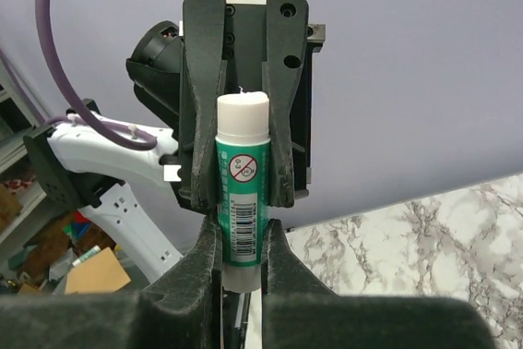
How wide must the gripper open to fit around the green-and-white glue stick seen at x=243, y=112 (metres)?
0.015 m.

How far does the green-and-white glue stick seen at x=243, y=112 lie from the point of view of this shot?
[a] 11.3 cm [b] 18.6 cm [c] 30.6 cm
a

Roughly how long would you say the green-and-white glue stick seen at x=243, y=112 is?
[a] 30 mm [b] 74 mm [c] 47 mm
b

